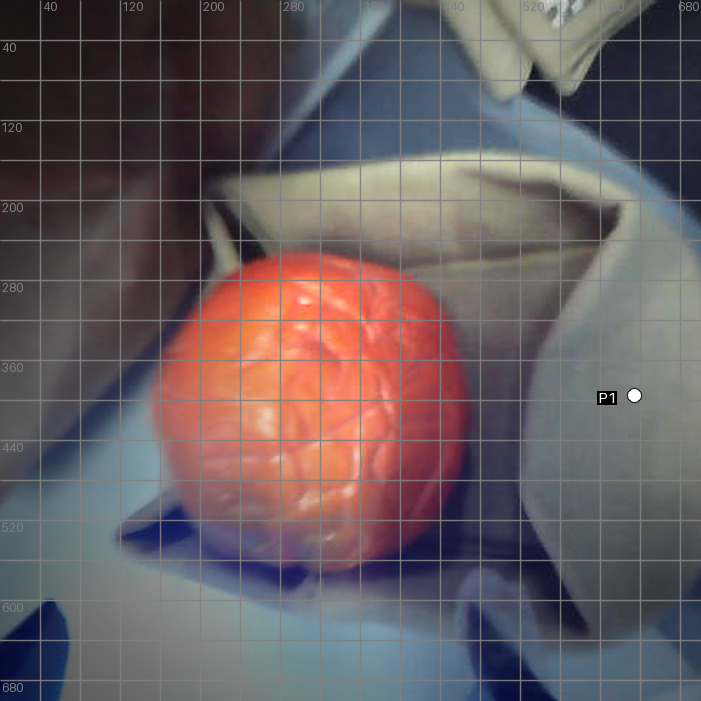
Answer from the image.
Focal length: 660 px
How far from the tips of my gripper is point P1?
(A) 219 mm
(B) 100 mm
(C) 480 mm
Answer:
B
